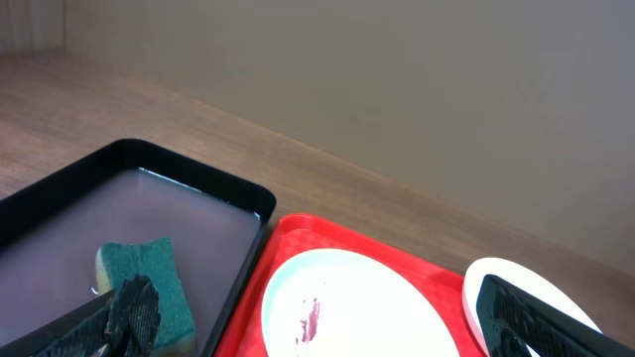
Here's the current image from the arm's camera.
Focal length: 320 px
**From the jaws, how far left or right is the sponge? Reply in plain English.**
The left/right gap between the gripper fingers and the sponge measures 142 millimeters to the left.

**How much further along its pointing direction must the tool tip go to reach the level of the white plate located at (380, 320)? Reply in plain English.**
The approach depth from the fingertips to the white plate located at (380, 320) is about 151 millimeters.

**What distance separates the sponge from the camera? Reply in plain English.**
Along the camera's viewing axis, the sponge is 236 millimeters out.

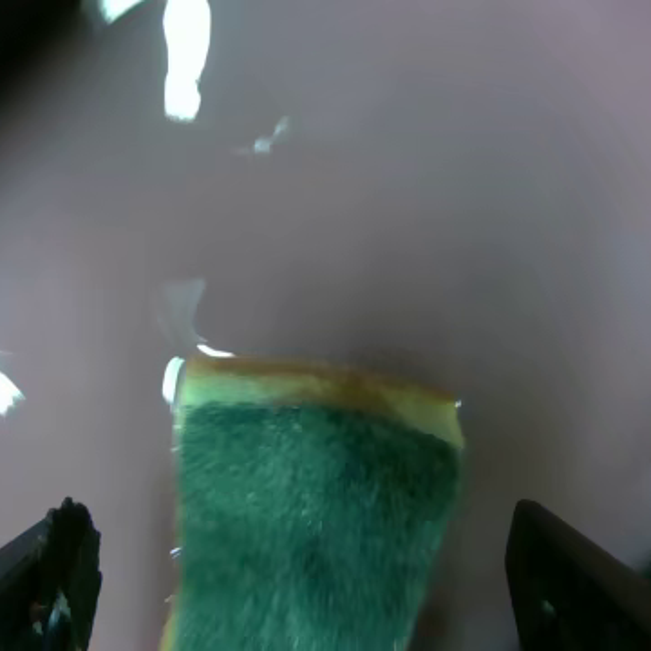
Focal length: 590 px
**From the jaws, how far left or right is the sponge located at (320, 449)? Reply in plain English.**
The left/right gap between the gripper fingers and the sponge measures 4 millimeters to the right.

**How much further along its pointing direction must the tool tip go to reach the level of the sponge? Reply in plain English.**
The approach depth from the fingertips to the sponge is about 16 millimeters.

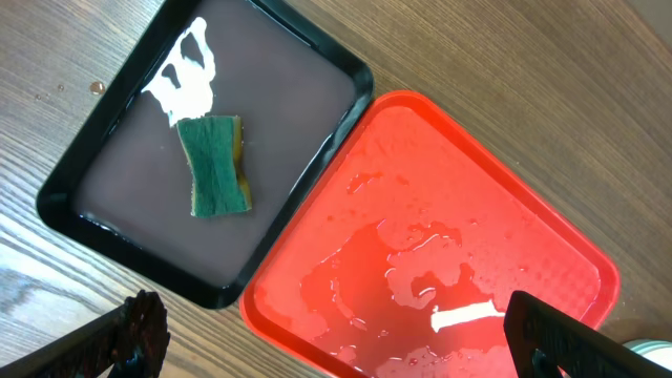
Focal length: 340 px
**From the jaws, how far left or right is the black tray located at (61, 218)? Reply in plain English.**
The left/right gap between the gripper fingers and the black tray measures 245 millimeters to the left.

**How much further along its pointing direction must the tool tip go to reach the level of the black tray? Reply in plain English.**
The approach depth from the fingertips to the black tray is about 186 millimeters.

